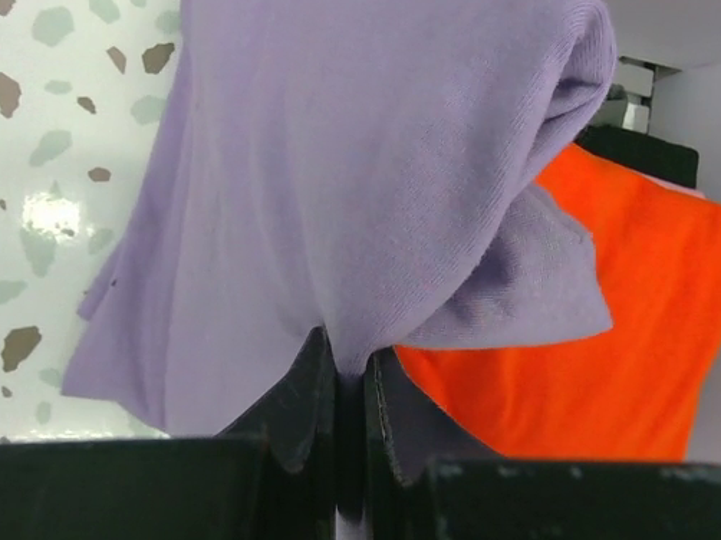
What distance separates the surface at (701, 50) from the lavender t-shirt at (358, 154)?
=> 39.2 centimeters.
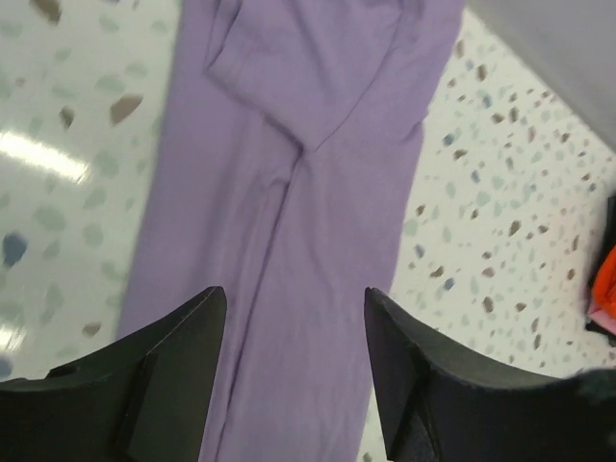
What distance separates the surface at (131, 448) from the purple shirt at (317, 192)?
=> 27.6 centimeters.
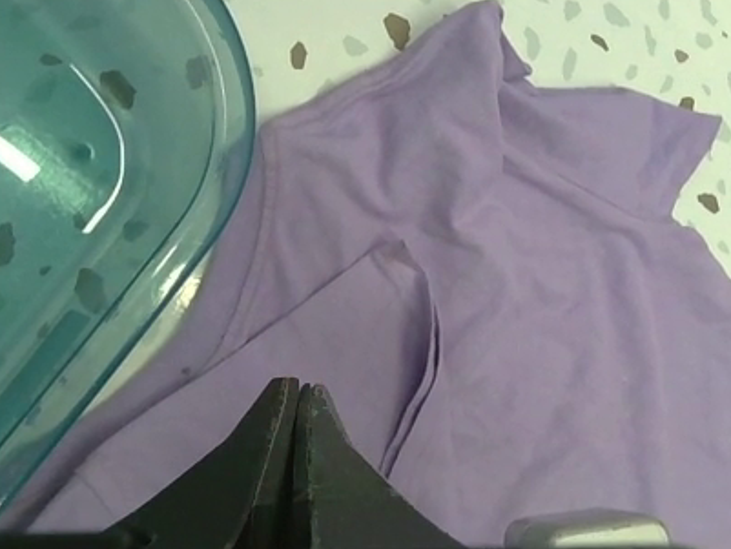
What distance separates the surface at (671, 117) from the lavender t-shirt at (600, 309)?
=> 12.3 centimeters.
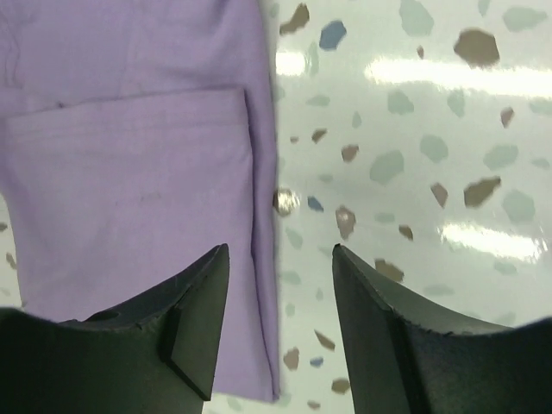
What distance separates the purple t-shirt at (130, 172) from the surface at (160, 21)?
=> 10.5 centimeters.
